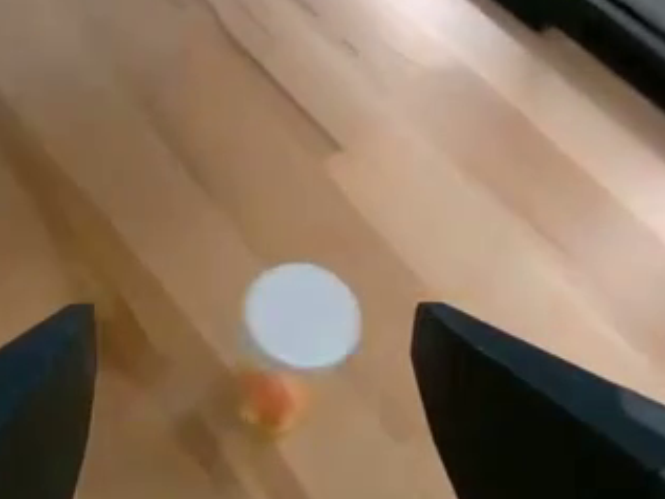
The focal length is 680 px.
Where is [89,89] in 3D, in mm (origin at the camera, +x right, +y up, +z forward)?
(-95, 63, 252)

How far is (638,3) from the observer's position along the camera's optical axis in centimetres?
32.0

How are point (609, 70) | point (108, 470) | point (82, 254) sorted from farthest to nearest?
1. point (609, 70)
2. point (82, 254)
3. point (108, 470)

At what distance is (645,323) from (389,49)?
5.57 inches

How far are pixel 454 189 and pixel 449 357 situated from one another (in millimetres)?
165

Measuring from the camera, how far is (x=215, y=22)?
0.931ft

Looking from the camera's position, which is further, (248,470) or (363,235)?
(363,235)

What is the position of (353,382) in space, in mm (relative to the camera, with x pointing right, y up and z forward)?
(5, -40, 212)

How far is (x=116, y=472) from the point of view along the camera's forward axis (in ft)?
0.603

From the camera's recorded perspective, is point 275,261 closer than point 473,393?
No

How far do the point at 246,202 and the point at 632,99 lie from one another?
0.550 ft

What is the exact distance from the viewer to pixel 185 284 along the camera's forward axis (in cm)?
21.8

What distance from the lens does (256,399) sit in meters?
0.200

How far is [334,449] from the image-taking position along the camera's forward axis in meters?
0.201

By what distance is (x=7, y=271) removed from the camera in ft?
0.678

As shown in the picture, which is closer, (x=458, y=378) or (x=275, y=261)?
(x=458, y=378)

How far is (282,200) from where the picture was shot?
0.794 ft

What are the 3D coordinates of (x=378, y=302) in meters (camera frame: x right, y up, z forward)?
(0.014, -0.017, 0.228)

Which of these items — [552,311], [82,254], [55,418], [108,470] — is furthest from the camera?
[552,311]

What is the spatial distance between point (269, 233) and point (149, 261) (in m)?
0.042

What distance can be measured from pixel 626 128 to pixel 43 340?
26.2 cm

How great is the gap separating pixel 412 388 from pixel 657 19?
20.6 cm

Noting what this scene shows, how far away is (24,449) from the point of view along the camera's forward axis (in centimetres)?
6.7
